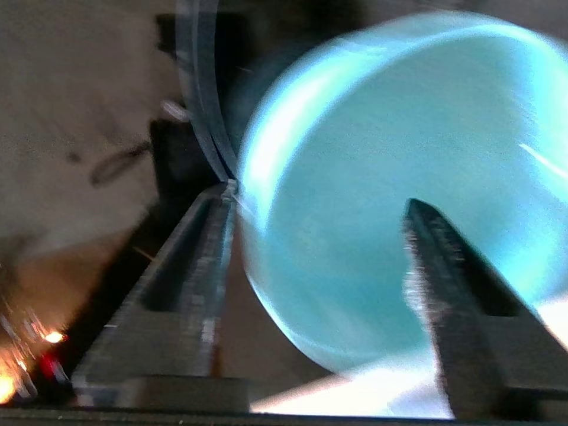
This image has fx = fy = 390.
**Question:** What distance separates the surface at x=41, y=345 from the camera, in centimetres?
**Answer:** Around 16.7 centimetres.

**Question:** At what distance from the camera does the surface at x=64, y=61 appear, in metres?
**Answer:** Around 0.169 metres.

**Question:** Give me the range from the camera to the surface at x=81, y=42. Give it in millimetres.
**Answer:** Around 172 millimetres.

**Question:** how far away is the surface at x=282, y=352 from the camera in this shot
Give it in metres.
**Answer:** Around 0.206 metres.

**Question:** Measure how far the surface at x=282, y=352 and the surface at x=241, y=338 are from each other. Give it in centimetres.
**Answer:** Around 2.5 centimetres.

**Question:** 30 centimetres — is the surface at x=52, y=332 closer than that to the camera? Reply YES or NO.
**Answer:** YES.

